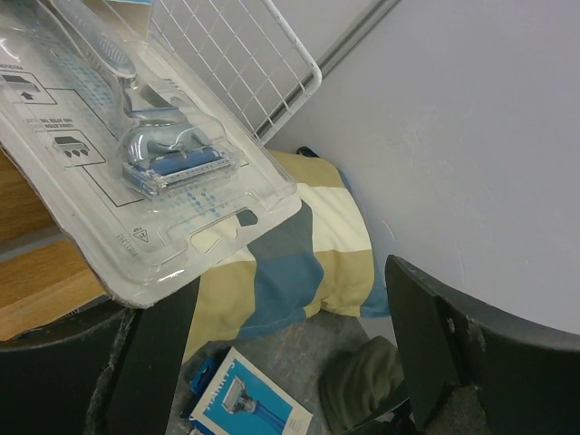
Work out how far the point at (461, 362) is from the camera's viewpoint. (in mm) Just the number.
81
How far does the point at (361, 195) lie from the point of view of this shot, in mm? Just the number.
792
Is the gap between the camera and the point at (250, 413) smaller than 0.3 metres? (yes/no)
no
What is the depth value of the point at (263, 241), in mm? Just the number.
501
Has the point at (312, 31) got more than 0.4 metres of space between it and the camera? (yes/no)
yes
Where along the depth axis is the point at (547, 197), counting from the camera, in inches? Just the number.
23.1
